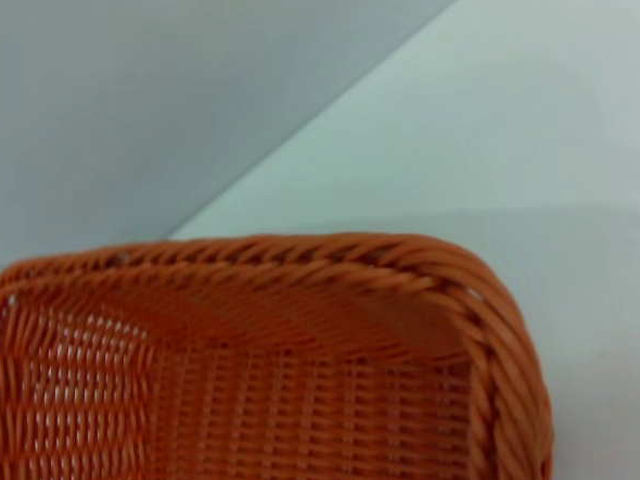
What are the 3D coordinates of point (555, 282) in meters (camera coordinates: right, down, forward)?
(0.098, 0.018, 0.275)

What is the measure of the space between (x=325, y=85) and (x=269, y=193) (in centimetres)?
7.8

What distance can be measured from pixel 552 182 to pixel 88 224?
0.307 metres

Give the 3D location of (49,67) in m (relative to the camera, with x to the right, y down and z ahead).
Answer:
(-0.135, -0.086, 0.332)

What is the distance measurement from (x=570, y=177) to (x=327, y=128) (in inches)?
6.21

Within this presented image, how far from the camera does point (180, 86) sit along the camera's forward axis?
0.360 metres

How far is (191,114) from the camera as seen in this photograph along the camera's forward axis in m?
0.379

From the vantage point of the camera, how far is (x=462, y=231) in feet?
1.015

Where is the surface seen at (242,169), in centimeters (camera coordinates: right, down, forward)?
(-5.0, -4.5, 42.6)

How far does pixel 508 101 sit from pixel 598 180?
0.064 m

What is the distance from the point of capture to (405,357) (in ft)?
0.965

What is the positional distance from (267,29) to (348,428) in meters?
0.204

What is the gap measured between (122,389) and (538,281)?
232 mm

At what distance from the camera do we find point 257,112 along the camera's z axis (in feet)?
1.273

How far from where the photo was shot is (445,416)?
0.281 meters

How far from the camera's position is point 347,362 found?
0.315 meters

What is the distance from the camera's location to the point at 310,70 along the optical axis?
371mm

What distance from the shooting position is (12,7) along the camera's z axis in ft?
0.972
